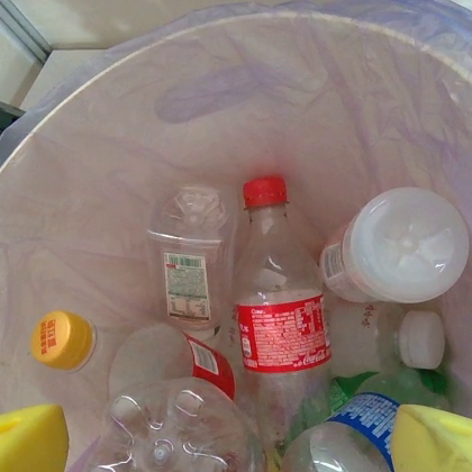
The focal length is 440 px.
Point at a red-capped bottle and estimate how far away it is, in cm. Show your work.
Position in the image: (279, 287)
Edges: (238, 325), (323, 315)
Span in the image = √((323 − 238)² + (325 − 315)²) = 86 px
Actual span ≈ 5.8 cm
Distance = focal length × actual span ÷ span in the image = 440 × 5.8 ÷ 86 = 29.7 cm
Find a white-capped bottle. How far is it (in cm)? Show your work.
Position in the image: (401, 252)
Edges: (394, 189), (394, 301)
Span in the image = 301 − 189 = 112 px
Actual span ≈ 5.5 cm
Distance = focal length × actual span ÷ span in the image = 440 × 5.5 ÷ 112 = 21.6 cm
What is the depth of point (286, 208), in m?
0.313
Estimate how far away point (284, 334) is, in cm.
28.7
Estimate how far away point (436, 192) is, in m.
0.216
